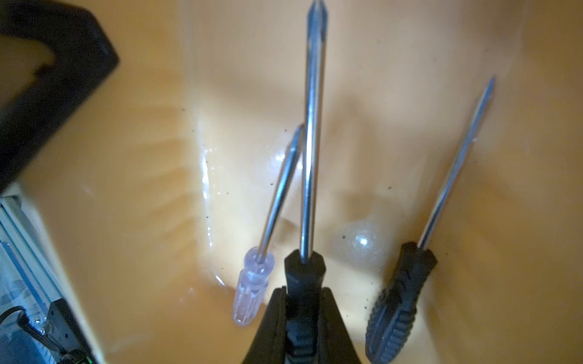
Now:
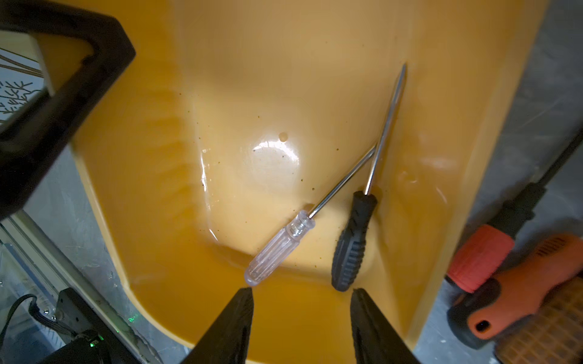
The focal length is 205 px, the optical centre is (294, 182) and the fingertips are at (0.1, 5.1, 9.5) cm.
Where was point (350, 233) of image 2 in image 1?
[397, 299]
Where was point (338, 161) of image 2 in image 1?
[382, 199]
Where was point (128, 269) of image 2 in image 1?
[101, 335]
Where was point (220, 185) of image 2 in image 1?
[228, 217]
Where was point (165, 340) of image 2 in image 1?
out of view
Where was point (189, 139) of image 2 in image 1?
[193, 163]
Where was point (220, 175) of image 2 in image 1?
[230, 204]
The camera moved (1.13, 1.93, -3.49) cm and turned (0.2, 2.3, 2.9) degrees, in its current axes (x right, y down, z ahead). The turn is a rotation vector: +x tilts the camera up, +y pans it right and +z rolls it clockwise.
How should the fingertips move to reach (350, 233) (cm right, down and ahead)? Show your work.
Match in image 1: (397, 299)
Lens distortion: small
Without the rotation = (397, 299) rotated by (-0.2, -2.3, -2.9) degrees = (393, 293)
Shift in y = 293 − 233 = 60 px
Pixels from centre = 293 − 182 = 111 px
Depth = (focal length × move down − pixels from centre × move ahead) / shift = (205 × 1.93 − 111 × (-3.49)) / 60 = (395.65 − (-387.39)) / 60 = 783.04 / 60 = 13.1 cm
Right of the camera ≈ 3.6 cm
Down from the camera ≈ 3.0 cm
From the fingertips = (right, down, depth) − fingertips = (3.6, 3.0, 13.1) − (0.1, 5.1, 9.5) = (3.5, -2.1, 3.6) cm
Between the fingers? no
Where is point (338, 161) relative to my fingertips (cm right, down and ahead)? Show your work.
Match in image 1: (382, 199)
Lens distortion: small
Without the rotation = (382, 199) rotated by (-0.2, -2.3, -2.9) degrees = (373, 195)
Shift in x = 373 − 338 = 35 px
Pixels from centre = 373 − 294 = 79 px
Depth = (focal length × move right − pixels from centre × move ahead) / shift = (205 × 1.13 − 79 × (-3.49)) / 35 = (231.65 − (-275.71)) / 35 = 507.36 / 35 = 14.5 cm
Right of the camera = (x − centre x) × depth / focal length = (338 − 294) × 14.5 / 205 = 3.1 cm
Down from the camera = (y − centre y) × depth / focal length = (161 − 182) × 14.5 / 205 = -1.5 cm
From the fingertips = (right, down, depth) − fingertips = (3.1, -1.5, 14.5) − (0.1, 5.1, 9.5) = (3.0, -6.6, 5.0) cm
Between the fingers? no
